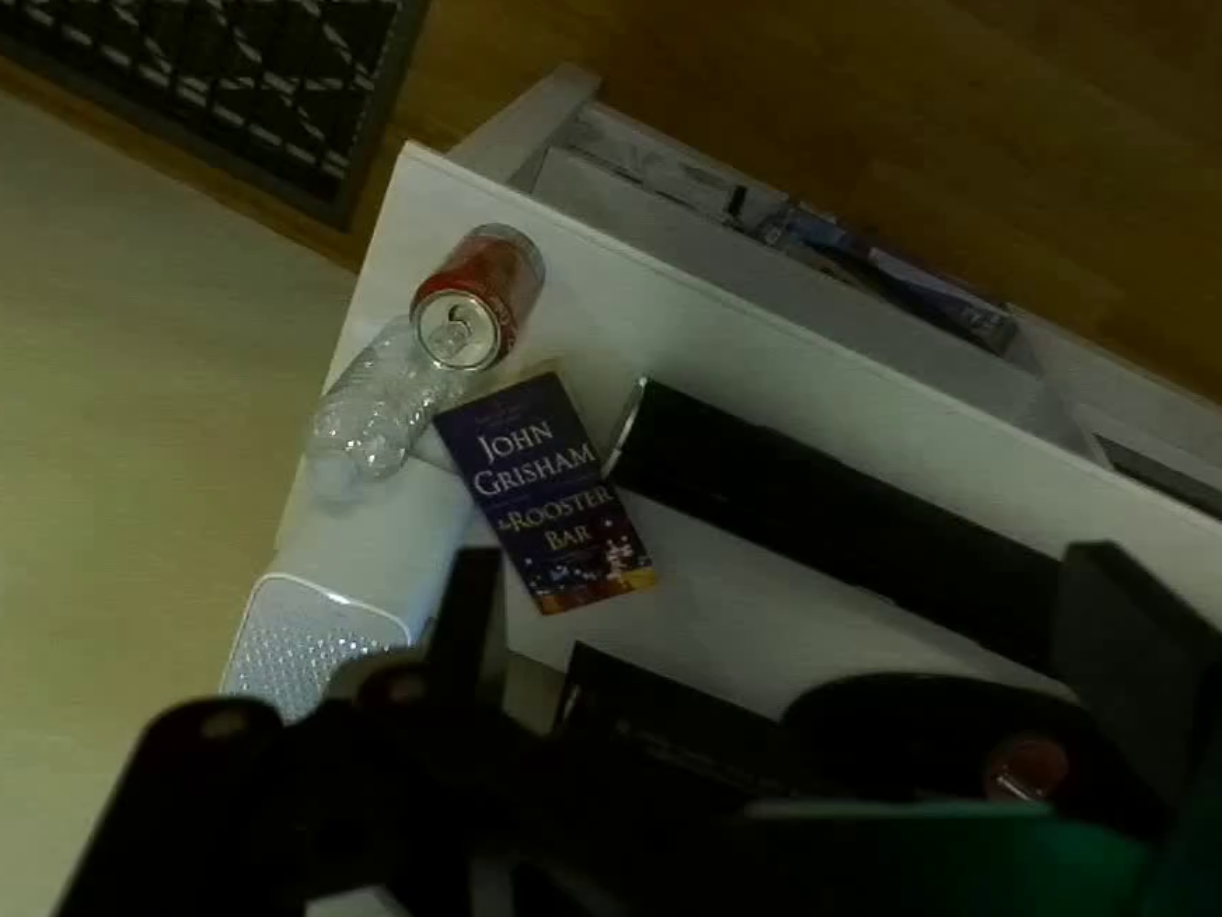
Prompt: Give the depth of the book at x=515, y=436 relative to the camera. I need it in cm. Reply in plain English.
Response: The book at x=515, y=436 lies at roughly 75.6 cm from the camera.

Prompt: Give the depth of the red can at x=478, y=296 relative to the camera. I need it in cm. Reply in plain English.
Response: The red can at x=478, y=296 lies at roughly 61.0 cm from the camera.

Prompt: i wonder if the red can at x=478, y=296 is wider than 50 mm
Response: Yep.

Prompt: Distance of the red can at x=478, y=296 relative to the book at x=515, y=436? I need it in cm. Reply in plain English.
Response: The vector from the book at x=515, y=436 to the red can at x=478, y=296 has a length of 16.7 cm.

